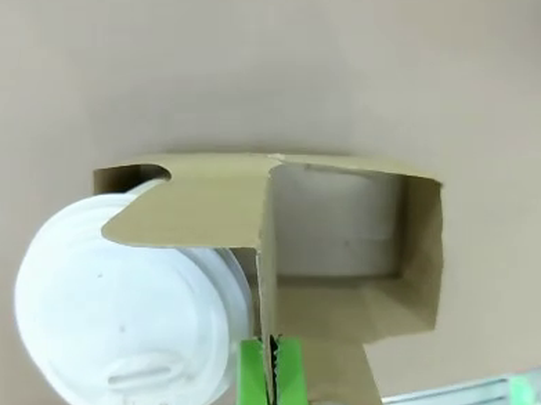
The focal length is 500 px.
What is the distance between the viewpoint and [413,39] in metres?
0.404

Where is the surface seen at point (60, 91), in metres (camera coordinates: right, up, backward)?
(-0.175, 0.097, -0.392)

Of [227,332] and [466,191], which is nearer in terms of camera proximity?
[227,332]

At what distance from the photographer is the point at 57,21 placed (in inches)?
15.05

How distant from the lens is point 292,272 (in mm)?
423

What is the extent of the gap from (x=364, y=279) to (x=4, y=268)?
324mm

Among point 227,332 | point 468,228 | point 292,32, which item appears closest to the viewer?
point 227,332

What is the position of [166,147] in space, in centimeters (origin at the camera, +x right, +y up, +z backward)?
(-8.5, 4.6, -40.7)

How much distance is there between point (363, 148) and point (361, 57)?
77mm

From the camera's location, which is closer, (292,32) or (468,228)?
(292,32)

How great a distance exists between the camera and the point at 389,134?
41.6 centimetres

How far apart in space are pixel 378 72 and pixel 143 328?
28.5 centimetres

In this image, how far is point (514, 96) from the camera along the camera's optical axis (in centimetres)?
41.7

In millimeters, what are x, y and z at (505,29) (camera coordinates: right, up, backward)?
(214, 161, -407)

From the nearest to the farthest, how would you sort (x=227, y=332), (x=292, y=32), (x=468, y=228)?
(x=227, y=332), (x=292, y=32), (x=468, y=228)

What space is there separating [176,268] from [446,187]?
279mm

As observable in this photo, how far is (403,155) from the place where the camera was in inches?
16.52

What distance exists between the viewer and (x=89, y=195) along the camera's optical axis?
408 mm

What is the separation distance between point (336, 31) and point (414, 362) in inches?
12.27

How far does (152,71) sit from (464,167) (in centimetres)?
27.9

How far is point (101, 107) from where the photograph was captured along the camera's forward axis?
39.7cm

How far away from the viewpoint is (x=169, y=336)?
24.3cm

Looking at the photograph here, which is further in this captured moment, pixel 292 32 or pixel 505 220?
pixel 505 220
